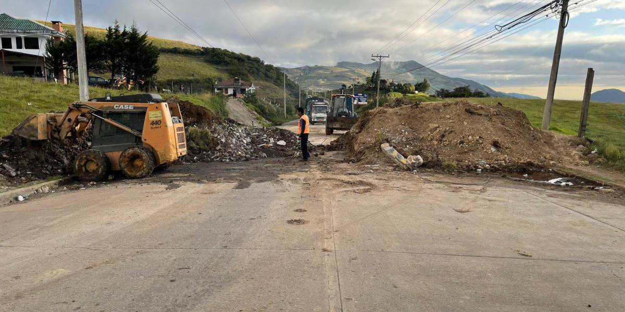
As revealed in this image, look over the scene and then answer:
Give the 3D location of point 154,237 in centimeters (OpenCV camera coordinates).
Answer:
(-222, 116, 547)

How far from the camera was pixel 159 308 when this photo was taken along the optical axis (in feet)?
11.5

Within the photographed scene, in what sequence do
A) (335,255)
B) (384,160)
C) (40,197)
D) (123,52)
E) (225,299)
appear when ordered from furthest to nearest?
1. (123,52)
2. (384,160)
3. (40,197)
4. (335,255)
5. (225,299)

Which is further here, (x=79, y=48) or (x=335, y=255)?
(x=79, y=48)

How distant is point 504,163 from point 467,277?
8.90m

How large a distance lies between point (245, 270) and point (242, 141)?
42.6 ft

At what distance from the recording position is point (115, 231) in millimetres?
5805

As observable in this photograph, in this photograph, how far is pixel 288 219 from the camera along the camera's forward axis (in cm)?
639

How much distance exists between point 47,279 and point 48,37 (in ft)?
158

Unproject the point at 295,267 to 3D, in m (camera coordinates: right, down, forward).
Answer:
(-0.20, 1.27, 4.43)

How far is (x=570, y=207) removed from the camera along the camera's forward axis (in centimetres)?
778

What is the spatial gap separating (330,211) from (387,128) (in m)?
8.92

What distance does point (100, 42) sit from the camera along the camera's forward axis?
109ft

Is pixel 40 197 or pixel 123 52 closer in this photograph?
pixel 40 197

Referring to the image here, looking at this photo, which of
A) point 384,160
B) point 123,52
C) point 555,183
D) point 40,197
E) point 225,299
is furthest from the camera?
point 123,52

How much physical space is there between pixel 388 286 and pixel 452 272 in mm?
882

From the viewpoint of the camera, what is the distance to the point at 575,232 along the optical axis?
238 inches

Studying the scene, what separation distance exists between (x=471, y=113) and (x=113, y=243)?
1289 centimetres

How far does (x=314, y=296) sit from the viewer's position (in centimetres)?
374

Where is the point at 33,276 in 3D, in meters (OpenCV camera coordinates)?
(-3.00, 1.30, 4.18)

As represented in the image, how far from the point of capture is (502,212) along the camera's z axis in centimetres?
717

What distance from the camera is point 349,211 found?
703 cm

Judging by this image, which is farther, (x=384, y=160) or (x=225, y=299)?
(x=384, y=160)
